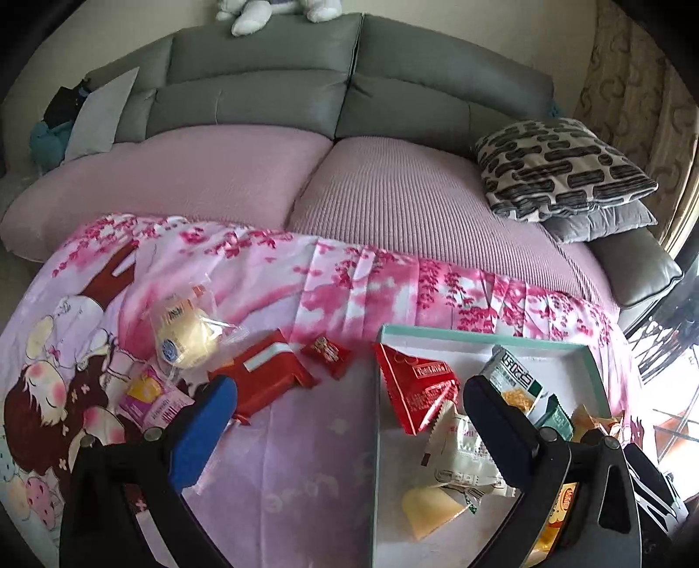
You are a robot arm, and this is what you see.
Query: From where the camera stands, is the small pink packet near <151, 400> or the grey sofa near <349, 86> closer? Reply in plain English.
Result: The small pink packet near <151, 400> and the grey sofa near <349, 86> differ in depth, and the closer of them is the small pink packet.
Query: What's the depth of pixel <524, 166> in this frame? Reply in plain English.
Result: The depth of pixel <524, 166> is 16.0 inches.
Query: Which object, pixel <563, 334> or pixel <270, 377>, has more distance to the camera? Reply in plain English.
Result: Between pixel <563, 334> and pixel <270, 377>, the greater distance from the camera belongs to pixel <563, 334>.
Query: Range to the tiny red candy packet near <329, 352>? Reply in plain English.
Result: The range from the camera to the tiny red candy packet near <329, 352> is 8.8 inches.
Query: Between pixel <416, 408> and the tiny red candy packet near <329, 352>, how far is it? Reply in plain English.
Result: A string stretched from the tiny red candy packet near <329, 352> to pixel <416, 408> would measure 3.6 inches.
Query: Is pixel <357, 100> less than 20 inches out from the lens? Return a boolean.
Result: false
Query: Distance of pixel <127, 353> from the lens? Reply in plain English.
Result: From the lens, pixel <127, 353> is about 7.6 inches away.
